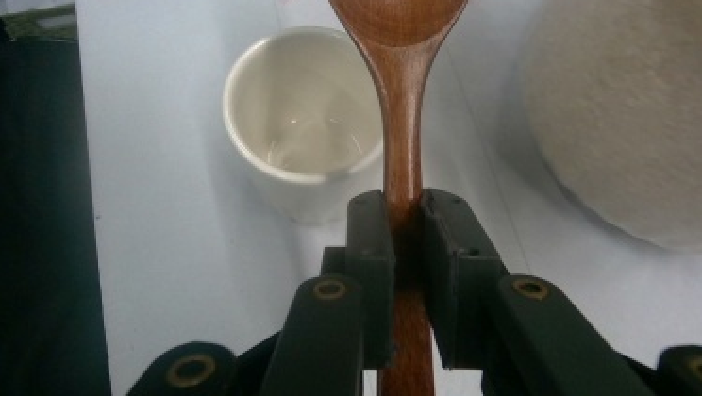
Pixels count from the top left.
Please report the distance between the lens and the wooden spoon at (399, 33).
(A) 94 millimeters (B) 49 millimeters
A

The spot at pixel (295, 57) from the wooden spoon at (399, 33), distance?
(A) 22 millimeters (B) 34 millimeters (C) 81 millimeters (D) 53 millimeters
C

Does the spot at pixel (304, 125) lie farther from the camera than the spot at pixel (51, 291)?
(A) Yes (B) No
B

The spot at pixel (295, 57) is how far from the camera?
(A) 166 millimeters (B) 86 millimeters (C) 45 millimeters
A

Could you estimate how far the spot at pixel (480, 323) is from the camera?
(A) 142 millimeters (B) 564 millimeters (C) 283 millimeters (D) 72 millimeters
D

What's the z-distance of the spot at pixel (444, 117) from the camera?
(A) 444 millimeters (B) 869 millimeters (C) 116 millimeters (D) 227 millimeters
D

What is the distance between the camera and the spot at pixel (36, 159)?
(A) 460 millimeters (B) 303 millimeters (C) 699 millimeters
B

